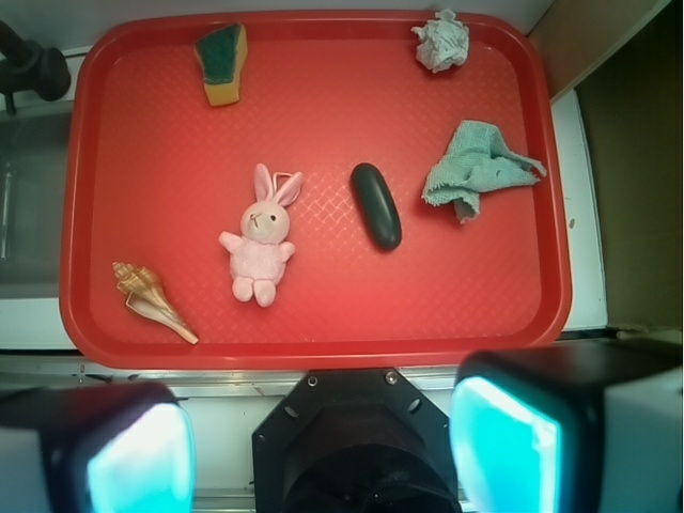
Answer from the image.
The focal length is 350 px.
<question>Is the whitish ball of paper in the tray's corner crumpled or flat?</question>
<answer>Crumpled</answer>
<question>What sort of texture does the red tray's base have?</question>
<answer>A fine, woven-looking embossed texture</answer>
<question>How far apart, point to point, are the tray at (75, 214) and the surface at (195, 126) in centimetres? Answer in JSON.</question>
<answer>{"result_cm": 13.0}</answer>
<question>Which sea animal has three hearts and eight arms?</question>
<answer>An octopus has three hearts and eight arms.</answer>
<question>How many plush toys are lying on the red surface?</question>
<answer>Just one</answer>
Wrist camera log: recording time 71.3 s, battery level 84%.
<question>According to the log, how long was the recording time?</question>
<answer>71.3 seconds</answer>
